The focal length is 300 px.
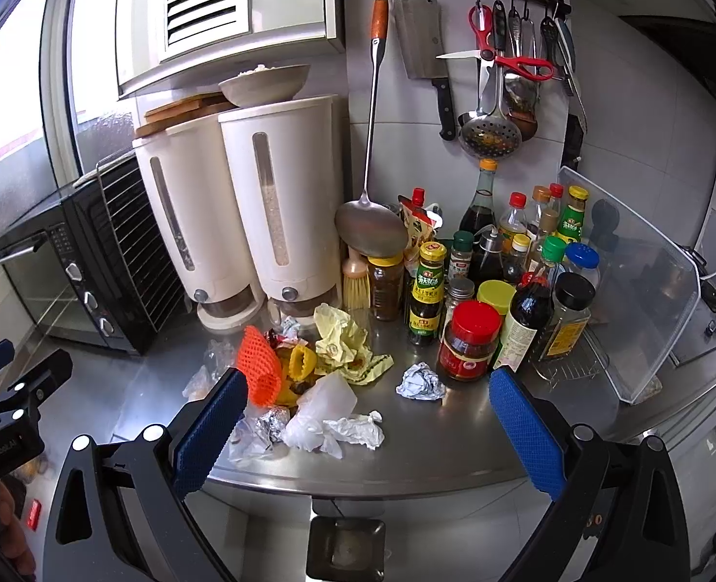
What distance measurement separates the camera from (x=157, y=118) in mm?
349

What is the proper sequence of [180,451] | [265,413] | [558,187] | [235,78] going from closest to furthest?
[180,451], [235,78], [265,413], [558,187]

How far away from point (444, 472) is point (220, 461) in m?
0.310

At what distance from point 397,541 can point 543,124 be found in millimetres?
1290

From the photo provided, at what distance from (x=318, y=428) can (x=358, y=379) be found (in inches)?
4.76

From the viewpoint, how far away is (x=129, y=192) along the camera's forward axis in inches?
15.96

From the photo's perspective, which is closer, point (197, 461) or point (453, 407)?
point (197, 461)

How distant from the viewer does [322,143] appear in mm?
378

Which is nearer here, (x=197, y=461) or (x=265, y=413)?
(x=197, y=461)

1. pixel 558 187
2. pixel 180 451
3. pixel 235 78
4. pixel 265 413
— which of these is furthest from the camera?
pixel 558 187

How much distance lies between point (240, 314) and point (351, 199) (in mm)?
321

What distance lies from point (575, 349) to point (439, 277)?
0.328 m

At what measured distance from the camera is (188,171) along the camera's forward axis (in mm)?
364

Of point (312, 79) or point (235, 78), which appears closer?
point (235, 78)

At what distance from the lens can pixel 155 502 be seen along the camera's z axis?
42mm

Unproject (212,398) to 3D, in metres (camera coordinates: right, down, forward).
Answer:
(-0.048, 0.035, 0.086)

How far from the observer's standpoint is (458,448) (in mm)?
357

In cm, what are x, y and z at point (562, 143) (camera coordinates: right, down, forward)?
(42.3, -30.7, 45.8)

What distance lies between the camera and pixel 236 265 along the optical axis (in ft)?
1.672

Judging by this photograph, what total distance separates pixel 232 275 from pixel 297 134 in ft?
0.932

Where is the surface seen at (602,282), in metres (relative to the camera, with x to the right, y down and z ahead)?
(0.495, -0.015, 0.458)

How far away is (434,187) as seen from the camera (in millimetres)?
551

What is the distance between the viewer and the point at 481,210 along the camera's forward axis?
49.3 centimetres
